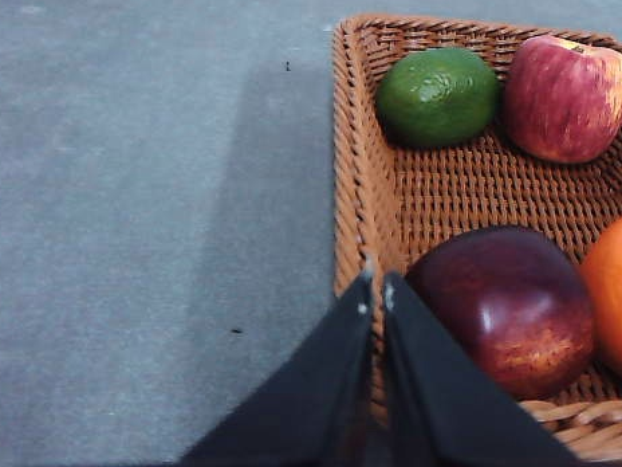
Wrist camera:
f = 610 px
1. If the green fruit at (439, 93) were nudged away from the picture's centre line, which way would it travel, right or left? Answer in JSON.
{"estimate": "right"}
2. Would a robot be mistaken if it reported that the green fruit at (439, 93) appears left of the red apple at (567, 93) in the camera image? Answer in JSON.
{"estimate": "no"}
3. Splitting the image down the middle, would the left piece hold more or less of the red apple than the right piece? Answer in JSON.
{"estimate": "less"}
